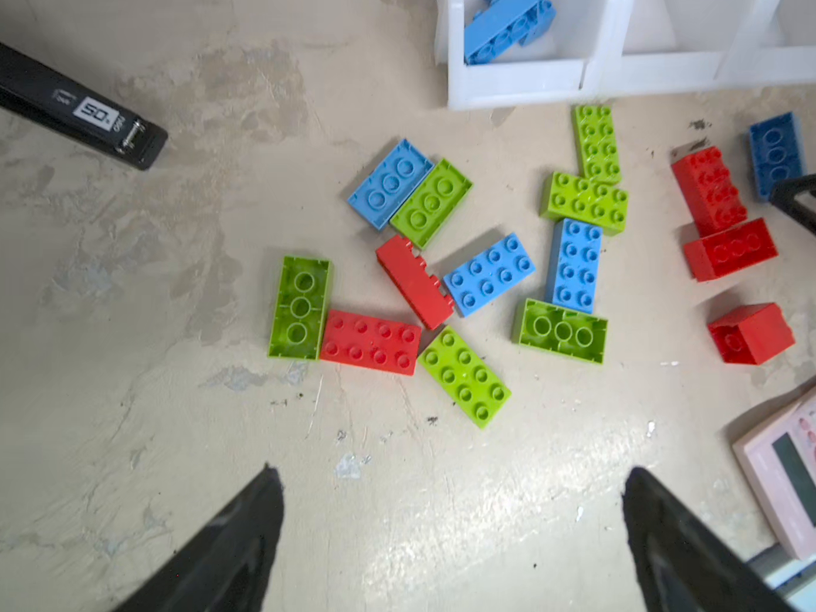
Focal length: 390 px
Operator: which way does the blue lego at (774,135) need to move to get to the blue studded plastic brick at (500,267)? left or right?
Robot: Left
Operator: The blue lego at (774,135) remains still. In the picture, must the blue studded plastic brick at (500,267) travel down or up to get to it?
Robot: Up
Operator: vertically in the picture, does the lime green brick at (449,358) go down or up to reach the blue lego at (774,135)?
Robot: Up
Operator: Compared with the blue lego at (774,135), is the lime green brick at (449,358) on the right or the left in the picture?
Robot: Left
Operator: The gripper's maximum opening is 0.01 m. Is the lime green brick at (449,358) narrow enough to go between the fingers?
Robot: No
